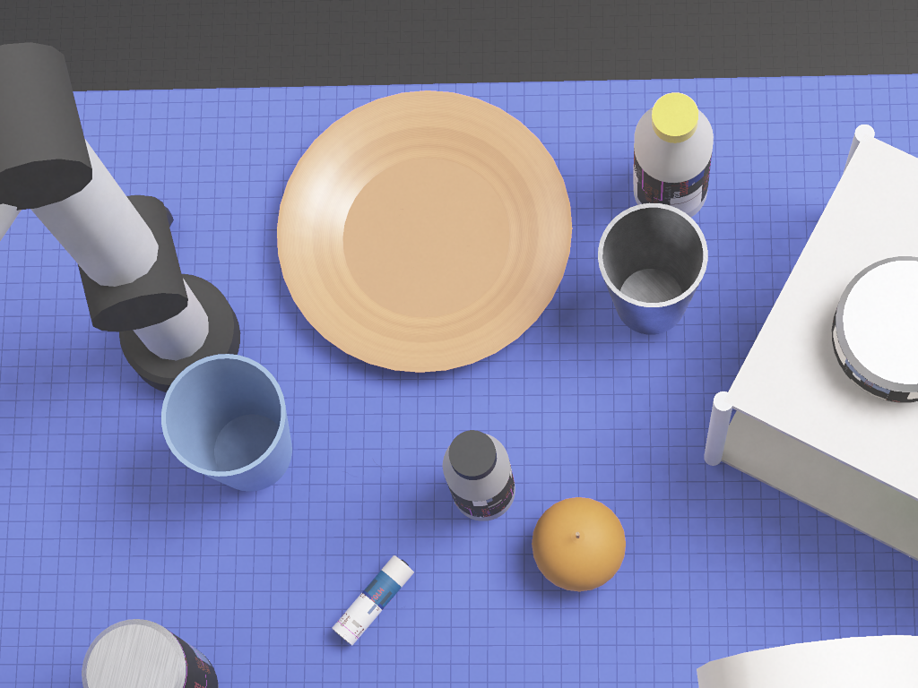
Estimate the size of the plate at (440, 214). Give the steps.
Physical size ≈ 20.7 cm
Opposite edges: (321, 334), (527, 128)
Size in pixels = sqrt((527 - 321)^2 + (334 - 128)^2) = 291 px
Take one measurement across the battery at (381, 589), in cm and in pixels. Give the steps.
Physical size ≈ 6.6 cm
Opposite edges: (341, 637), (405, 562)
Size in pixels = sqrt((405 - 341)^2 + (637 - 562)^2) = 99 px
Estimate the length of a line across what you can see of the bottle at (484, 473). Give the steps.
Physical size ≈ 4.2 cm
Opposite edges: (448, 485), (510, 465)
Size in pixels = sqrt((510 - 448)^2 + (485 - 465)^2) = 65 px
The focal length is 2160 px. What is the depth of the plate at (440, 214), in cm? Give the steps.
Distance from the camera = focal length * physical size / size in pixels = 2160 * 20.7 / 291 = 153.6 cm
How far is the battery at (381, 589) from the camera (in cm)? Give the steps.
Distance from the camera = focal length * physical size / size in pixels = 2160 * 6.6 / 99 = 144.0 cm
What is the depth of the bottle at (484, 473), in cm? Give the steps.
Distance from the camera = focal length * physical size / size in pixels = 2160 * 4.2 / 65 = 139.6 cm
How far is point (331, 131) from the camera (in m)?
1.54
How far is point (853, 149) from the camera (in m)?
1.38
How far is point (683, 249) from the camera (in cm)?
145.4
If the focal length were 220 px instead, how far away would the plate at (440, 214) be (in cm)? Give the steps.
Distance from the camera = focal length * physical size / size in pixels = 220 * 20.7 / 291 = 15.6 cm
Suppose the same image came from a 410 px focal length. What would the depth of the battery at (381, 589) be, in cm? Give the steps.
Distance from the camera = focal length * physical size / size in pixels = 410 * 6.6 / 99 = 27.3 cm
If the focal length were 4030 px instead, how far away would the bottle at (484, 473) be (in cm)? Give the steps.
Distance from the camera = focal length * physical size / size in pixels = 4030 * 4.2 / 65 = 260.4 cm
